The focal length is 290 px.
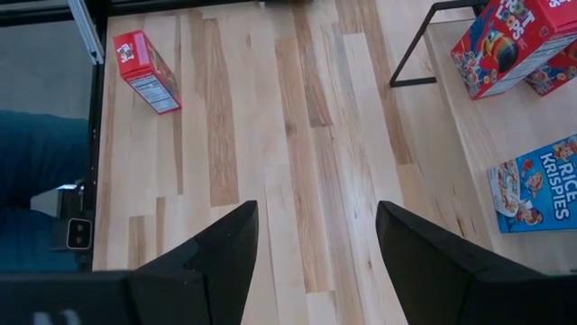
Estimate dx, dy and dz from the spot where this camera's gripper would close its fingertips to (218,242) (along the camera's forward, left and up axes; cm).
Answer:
(-3.8, 2.8, -0.1)

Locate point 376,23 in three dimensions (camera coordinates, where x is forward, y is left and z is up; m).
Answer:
(0.570, -0.167, 0.275)

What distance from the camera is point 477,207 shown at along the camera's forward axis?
32.6 cm

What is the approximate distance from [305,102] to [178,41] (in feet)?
0.905

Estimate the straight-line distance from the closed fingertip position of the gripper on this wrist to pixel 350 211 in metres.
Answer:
0.371

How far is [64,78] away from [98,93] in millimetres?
1133

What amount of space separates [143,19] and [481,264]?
68.8 centimetres

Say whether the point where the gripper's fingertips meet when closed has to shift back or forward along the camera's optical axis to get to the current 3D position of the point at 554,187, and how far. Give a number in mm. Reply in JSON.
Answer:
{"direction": "forward", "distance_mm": 136}

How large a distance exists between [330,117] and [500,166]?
27.0cm

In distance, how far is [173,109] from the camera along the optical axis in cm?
51.5

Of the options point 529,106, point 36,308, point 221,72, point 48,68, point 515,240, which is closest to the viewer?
point 36,308

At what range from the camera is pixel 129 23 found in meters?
0.574

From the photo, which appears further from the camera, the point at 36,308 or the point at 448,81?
the point at 448,81

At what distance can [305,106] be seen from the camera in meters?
0.519

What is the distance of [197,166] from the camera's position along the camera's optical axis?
1.604 ft

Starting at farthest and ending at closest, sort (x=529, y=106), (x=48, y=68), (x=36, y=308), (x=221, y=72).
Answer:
1. (x=48, y=68)
2. (x=221, y=72)
3. (x=529, y=106)
4. (x=36, y=308)

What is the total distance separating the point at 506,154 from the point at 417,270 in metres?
0.340

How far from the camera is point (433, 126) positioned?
1.666ft

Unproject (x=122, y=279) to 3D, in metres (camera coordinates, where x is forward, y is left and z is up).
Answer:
(0.035, 0.020, -0.014)

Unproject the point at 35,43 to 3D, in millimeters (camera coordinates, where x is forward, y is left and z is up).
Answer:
(1411, 1252, 588)

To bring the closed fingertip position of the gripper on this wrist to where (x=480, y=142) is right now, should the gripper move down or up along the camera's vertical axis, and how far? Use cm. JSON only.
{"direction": "up", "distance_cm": 4.4}

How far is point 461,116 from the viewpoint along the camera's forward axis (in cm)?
35.1

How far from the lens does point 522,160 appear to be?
279mm

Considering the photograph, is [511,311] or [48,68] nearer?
[511,311]

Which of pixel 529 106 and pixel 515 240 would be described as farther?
pixel 529 106

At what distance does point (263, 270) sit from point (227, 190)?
0.451 feet

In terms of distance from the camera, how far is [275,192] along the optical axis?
1.561ft
